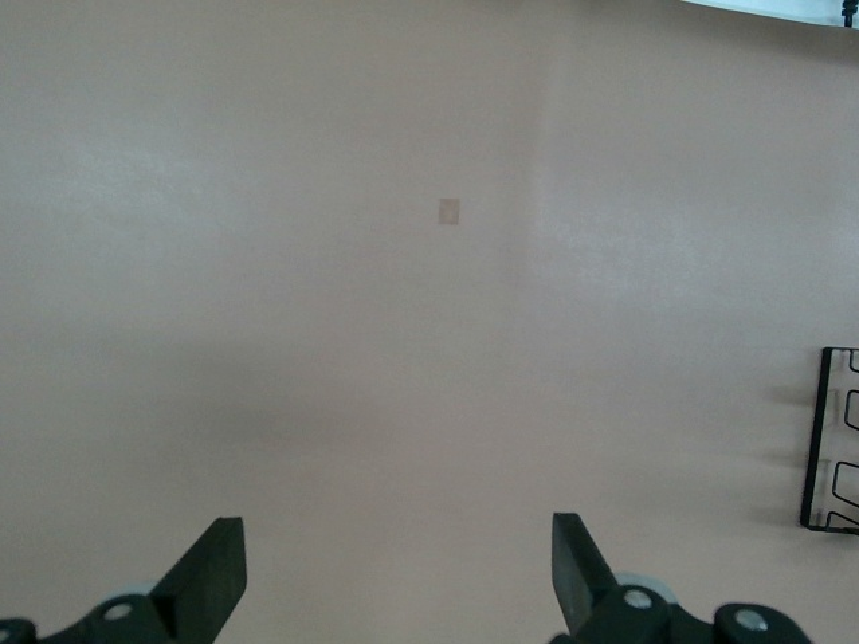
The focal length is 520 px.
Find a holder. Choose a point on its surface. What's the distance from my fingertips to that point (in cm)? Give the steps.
Where the fingertips would meet: pixel (401, 524), depth ≈ 16.4 cm
Holder: pixel (831, 443), depth ≈ 63.0 cm
Ahead = object depth − fingertip depth = 63.0 − 16.4 = 46.6 cm
Right of the fingertips ≈ 49.7 cm
Down from the fingertips ≈ 7.9 cm
Distance = √(ahead² + right² + down²) = √(46.6² + 49.7² + 7.9²) = 68.6 cm
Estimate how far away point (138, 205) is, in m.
0.607
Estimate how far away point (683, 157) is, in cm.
60.6
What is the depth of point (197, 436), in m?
0.627
